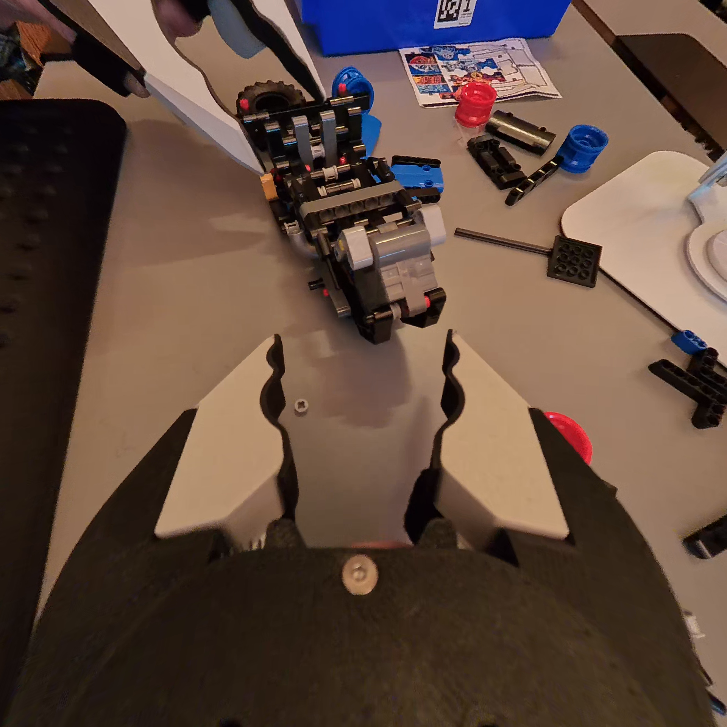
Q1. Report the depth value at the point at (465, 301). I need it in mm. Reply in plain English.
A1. From the lens, the point at (465, 301) is about 204 millimetres away.

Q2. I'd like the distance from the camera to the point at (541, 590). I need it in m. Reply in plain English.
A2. The distance between the lens and the point at (541, 590) is 0.048 metres.

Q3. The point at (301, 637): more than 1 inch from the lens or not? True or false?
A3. true

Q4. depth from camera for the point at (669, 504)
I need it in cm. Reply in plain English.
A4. Measured from the camera, the point at (669, 504) is 15.9 centimetres away.

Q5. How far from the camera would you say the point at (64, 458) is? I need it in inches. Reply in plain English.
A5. The camera is separated from the point at (64, 458) by 6.1 inches.

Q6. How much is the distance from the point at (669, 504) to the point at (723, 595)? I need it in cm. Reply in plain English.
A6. Measured point to point, the point at (669, 504) and the point at (723, 595) are 4.1 centimetres apart.

